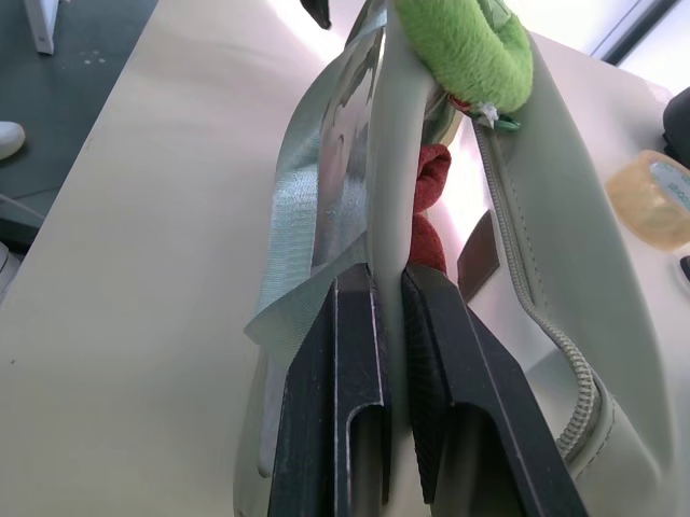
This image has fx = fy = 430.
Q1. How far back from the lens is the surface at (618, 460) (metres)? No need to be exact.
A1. roughly 0.08 metres

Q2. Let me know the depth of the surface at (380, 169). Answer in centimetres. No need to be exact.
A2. roughly 10 centimetres

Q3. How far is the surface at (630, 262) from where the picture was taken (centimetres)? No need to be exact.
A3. roughly 11 centimetres

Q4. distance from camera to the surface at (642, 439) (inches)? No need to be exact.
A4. roughly 3 inches

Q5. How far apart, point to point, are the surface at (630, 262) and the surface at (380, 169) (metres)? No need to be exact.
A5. roughly 0.07 metres

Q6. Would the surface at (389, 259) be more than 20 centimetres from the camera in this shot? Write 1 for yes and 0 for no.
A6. 0

